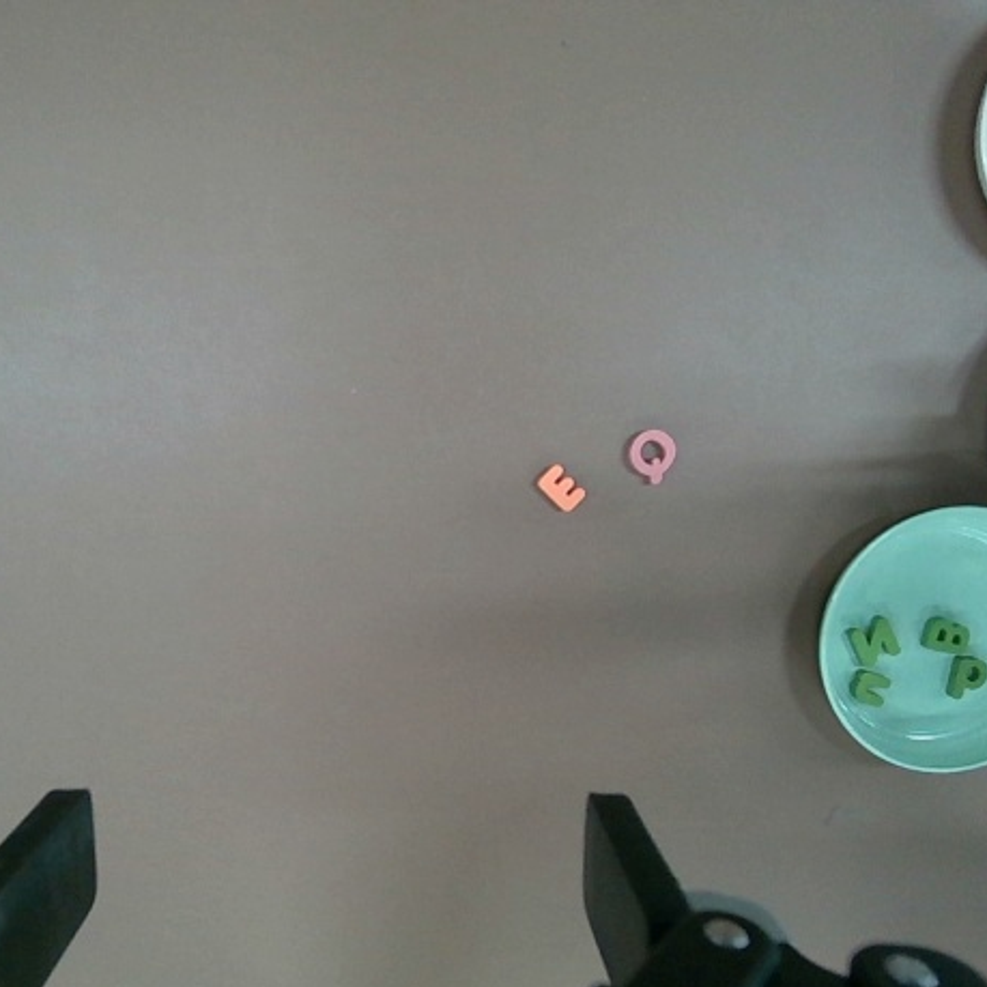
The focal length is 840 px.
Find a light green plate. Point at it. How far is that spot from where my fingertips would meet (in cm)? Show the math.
Where the fingertips would meet: pixel (339, 840), depth ≈ 16.4 cm
Light green plate: pixel (975, 568), depth ≈ 61.7 cm
Forward = object depth - fingertip depth = 61.7 - 16.4 = 45.3 cm
Right of the fingertips ≈ 44.6 cm
Down from the fingertips ≈ -3.0 cm
Total distance = √(forward² + right² + down²) = √(45.3² + 44.6² + (-3.0)²) = 63.6 cm
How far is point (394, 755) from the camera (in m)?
0.627
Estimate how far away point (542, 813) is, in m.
0.636
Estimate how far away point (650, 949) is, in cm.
11.1
